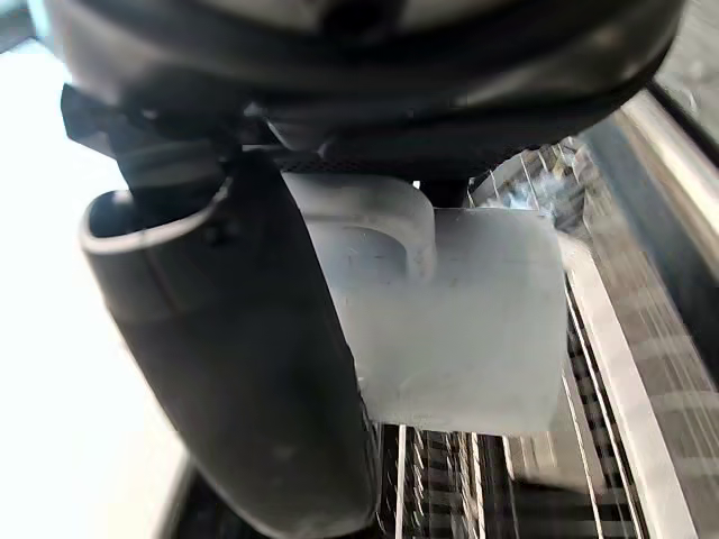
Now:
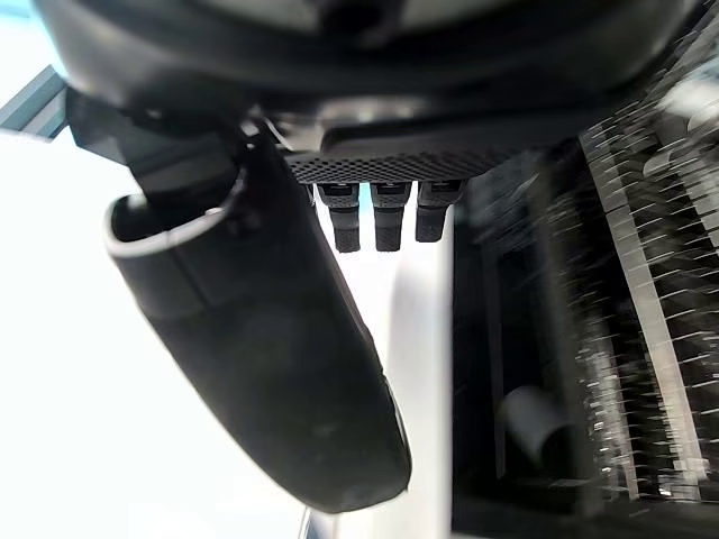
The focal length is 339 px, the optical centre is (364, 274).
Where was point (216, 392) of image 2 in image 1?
on the gripper
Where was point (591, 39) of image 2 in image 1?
on the gripper
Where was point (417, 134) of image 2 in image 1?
on the gripper
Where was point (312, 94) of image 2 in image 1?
on the gripper
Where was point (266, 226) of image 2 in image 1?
on the gripper
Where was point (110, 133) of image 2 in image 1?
on the gripper
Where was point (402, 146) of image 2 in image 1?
on the gripper
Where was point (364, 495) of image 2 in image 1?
on the gripper
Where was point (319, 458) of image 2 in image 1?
on the gripper
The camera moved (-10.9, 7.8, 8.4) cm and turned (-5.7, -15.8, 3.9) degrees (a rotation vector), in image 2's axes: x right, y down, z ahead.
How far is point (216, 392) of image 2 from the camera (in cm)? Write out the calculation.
Same point in image 1: it moves with the camera, so can't triangulate
Depth ≈ 6.0 cm
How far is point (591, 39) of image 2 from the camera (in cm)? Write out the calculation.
Same point in image 1: it moves with the camera, so can't triangulate
Depth ≈ 4.2 cm
